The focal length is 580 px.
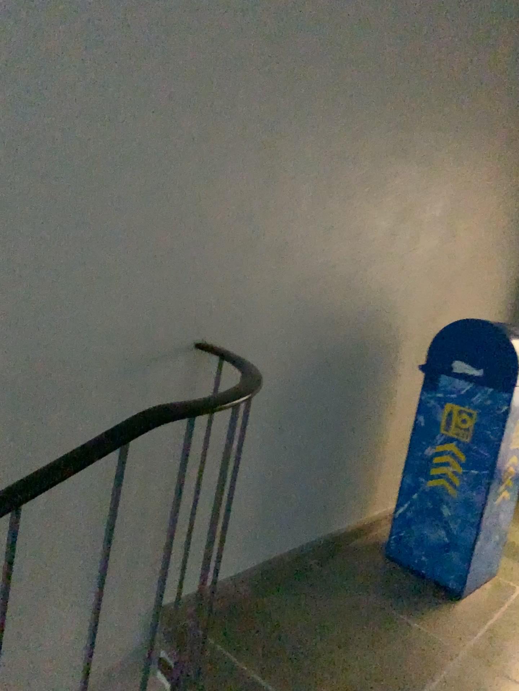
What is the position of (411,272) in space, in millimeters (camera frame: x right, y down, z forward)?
(668, -287, 2539)

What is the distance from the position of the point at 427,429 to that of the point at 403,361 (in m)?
0.38

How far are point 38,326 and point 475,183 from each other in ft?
7.63

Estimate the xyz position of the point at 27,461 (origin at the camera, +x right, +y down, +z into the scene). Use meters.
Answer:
(-0.53, 0.28, 1.31)

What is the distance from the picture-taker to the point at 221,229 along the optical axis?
1629 mm

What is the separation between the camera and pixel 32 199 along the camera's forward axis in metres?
1.20

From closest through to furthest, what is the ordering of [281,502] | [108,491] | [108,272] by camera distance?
1. [108,272]
2. [108,491]
3. [281,502]

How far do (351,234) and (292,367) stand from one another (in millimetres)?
539

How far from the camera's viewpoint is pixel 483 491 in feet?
7.48

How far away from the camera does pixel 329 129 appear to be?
1876mm

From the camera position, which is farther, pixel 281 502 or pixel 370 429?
pixel 370 429

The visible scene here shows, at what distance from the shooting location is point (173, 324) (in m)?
1.57

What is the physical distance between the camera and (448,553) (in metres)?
2.33

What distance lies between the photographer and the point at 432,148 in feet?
7.92

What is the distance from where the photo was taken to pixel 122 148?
1.32 meters

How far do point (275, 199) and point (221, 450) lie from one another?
77cm

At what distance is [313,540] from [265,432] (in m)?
0.72

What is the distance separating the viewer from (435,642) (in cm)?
197

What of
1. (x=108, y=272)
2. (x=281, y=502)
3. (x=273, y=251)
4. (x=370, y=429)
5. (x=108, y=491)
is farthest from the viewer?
(x=370, y=429)

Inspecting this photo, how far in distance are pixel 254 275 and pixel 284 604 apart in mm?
1151

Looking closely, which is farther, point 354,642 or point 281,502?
point 281,502

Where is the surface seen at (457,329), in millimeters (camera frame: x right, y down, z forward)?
(796, -35, 2322)

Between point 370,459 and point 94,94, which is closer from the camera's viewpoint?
point 94,94
